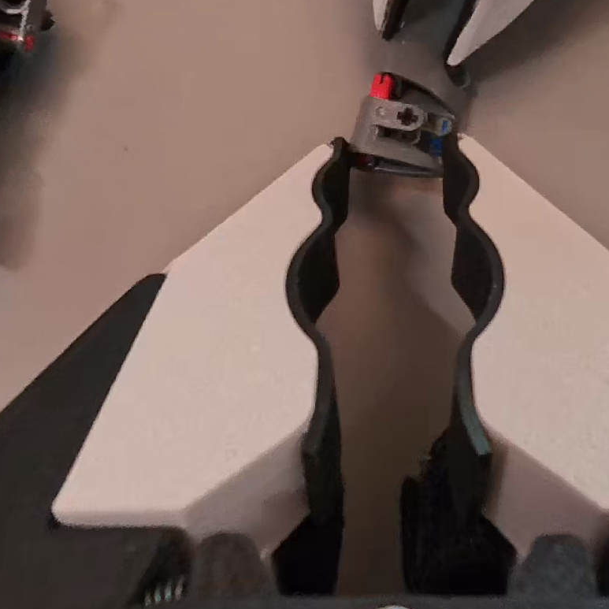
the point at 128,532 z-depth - 7 cm.
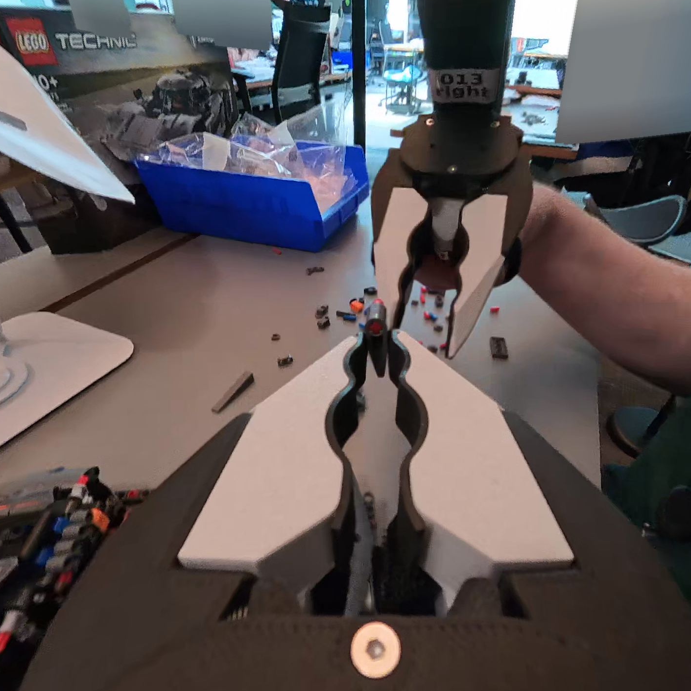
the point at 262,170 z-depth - 57 cm.
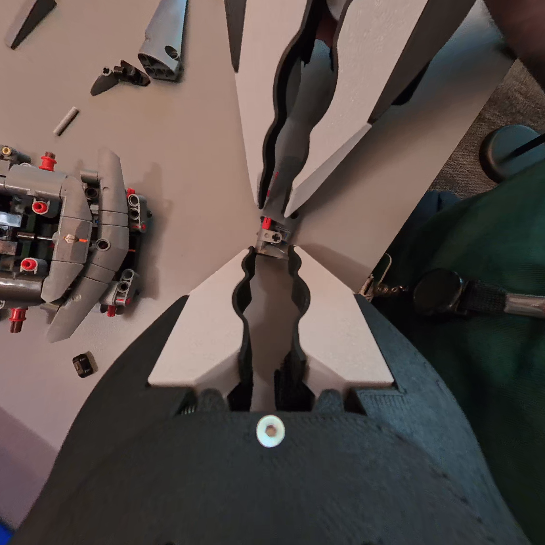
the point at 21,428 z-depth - 15 cm.
